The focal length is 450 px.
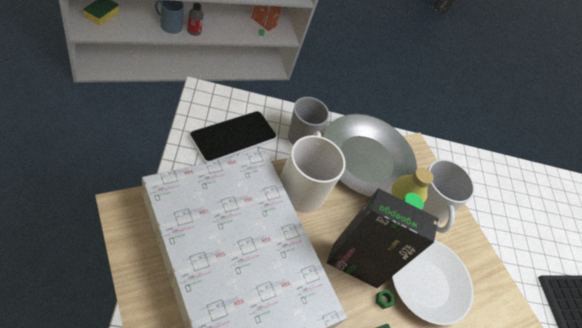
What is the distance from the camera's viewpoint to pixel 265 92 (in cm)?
199.6

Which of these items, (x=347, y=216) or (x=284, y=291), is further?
(x=347, y=216)

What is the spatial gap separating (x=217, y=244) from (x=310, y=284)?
145mm

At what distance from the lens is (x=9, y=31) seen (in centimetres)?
181.5

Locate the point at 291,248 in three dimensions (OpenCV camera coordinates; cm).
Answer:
(0.1, 12.6, 66.3)

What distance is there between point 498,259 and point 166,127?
1317mm

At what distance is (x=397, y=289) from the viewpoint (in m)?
0.705

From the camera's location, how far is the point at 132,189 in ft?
2.334

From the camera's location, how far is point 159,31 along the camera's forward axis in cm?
173.5

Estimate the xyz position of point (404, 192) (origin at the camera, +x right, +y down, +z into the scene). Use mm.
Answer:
(182, 45, 709)

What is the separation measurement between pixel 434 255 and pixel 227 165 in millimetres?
392

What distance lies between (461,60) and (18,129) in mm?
2209

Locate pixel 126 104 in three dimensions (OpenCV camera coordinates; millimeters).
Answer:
(-646, -233, 1765)

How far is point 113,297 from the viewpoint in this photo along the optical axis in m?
1.358

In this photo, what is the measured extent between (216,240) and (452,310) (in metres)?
0.402

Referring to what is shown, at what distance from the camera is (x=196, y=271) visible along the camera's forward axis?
0.608m

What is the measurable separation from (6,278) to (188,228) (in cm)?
98.8

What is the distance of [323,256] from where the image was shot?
733mm

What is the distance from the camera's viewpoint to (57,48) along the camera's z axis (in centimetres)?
183.1
